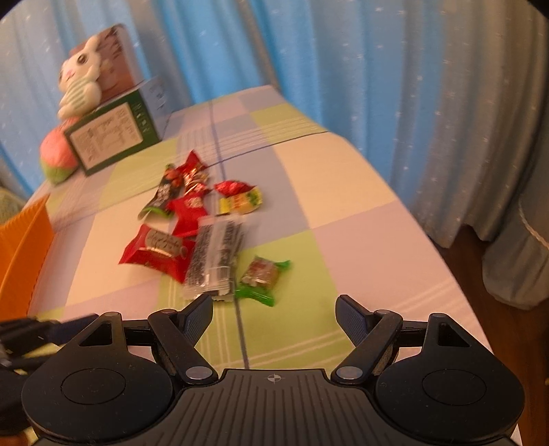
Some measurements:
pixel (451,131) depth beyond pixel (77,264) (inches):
17
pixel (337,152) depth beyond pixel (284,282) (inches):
4
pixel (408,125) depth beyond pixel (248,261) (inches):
21
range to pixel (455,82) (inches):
22
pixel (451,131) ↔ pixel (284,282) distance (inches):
35
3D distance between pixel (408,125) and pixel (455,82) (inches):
10
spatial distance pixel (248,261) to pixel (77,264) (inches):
10
